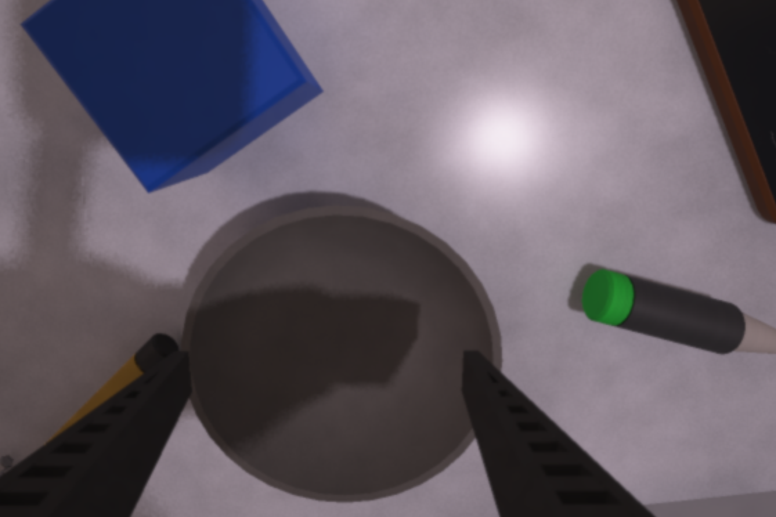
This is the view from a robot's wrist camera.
Along the gripper's pointing direction, how far is the fingertip plane from the point at column 704, row 17?
Answer:
1.5 inches.
How big is the gap between the gripper tips and the marker @ column 679, row 315?
Answer:
4.7 inches.
What distance is the block from the robot's fingertips?
Answer:
3.8 inches.
which direction should the robot hand go, and how much, to face the point at column 0, row 22 straight on
Answer:
Left: 4.5 inches, up: 4.0 inches.
Along the hand's own axes, what displacement gets it to the point at column 475, row 260?
Answer:
Right: 2.1 inches, up: 0.7 inches, forward: 1.8 inches.
